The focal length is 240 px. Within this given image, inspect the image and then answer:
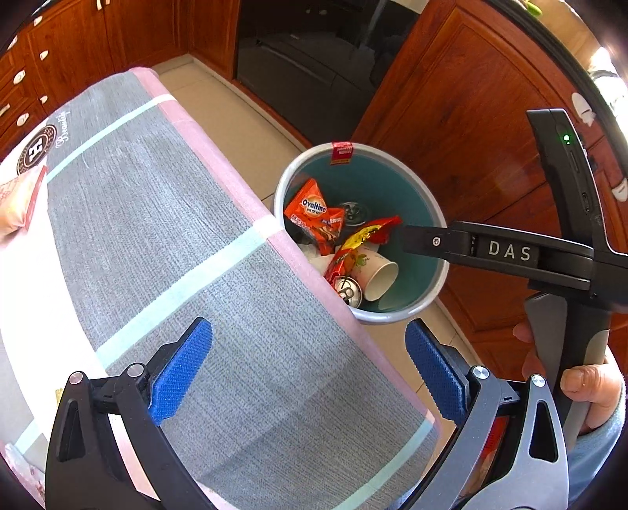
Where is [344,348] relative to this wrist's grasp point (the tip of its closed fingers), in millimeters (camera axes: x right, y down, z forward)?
(26, 30, 25)

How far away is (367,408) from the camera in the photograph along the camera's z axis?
0.143 meters

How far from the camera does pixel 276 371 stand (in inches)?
5.53

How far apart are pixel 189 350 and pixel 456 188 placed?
540 mm

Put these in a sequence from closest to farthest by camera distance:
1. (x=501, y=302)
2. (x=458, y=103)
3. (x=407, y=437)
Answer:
(x=407, y=437) < (x=458, y=103) < (x=501, y=302)

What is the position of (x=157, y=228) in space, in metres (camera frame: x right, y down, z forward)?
(-0.111, -0.020, 0.153)

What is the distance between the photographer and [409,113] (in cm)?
40.9

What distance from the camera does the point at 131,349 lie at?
0.122 metres

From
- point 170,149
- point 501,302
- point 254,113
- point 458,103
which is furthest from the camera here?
point 254,113

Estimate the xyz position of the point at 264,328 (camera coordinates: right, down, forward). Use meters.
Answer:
(-0.027, 0.048, 0.149)

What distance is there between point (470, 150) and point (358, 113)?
285mm

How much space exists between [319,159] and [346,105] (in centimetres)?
34.8

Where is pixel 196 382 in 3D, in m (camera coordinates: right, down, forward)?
(-0.070, 0.081, 0.127)

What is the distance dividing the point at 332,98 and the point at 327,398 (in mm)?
644

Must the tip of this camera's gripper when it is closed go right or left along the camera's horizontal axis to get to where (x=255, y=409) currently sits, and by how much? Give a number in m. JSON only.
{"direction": "left", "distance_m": 0.033}

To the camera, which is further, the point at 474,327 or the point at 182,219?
the point at 474,327

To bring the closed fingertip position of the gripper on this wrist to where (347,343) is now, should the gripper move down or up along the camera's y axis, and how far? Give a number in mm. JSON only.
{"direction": "down", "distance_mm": 26}

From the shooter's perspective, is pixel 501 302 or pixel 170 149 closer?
pixel 170 149

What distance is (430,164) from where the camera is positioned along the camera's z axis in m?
0.453

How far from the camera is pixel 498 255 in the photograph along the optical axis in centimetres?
9.0

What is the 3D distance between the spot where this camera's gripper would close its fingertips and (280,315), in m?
0.030

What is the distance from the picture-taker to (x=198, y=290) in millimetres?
147

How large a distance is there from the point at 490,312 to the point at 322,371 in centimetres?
64.4

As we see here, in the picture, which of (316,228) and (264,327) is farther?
(316,228)

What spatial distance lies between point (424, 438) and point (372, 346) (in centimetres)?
10.6

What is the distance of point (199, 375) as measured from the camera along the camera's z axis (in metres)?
0.129

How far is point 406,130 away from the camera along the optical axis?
44.5cm
